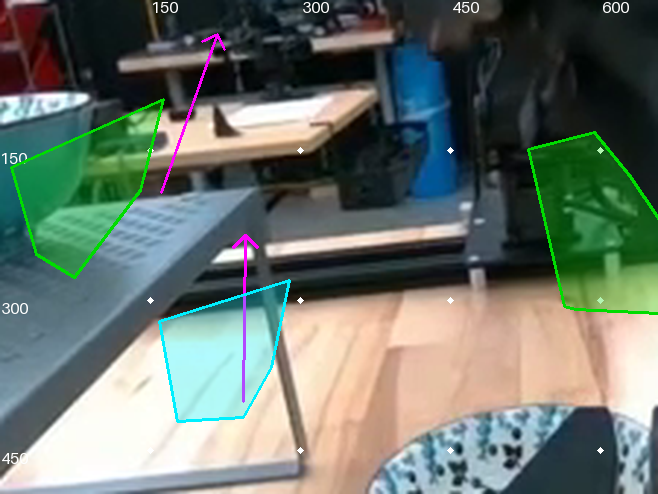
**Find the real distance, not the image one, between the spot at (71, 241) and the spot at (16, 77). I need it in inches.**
198.8

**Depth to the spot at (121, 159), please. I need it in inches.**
83.2

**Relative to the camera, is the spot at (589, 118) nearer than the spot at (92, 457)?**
Yep

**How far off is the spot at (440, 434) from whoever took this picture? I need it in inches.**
16.0

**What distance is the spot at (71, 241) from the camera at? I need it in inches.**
17.0

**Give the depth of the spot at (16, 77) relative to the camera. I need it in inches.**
205.3

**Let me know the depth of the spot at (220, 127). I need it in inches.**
87.7

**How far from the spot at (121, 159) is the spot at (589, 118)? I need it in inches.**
73.0

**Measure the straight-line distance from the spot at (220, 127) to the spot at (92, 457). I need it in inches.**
66.4

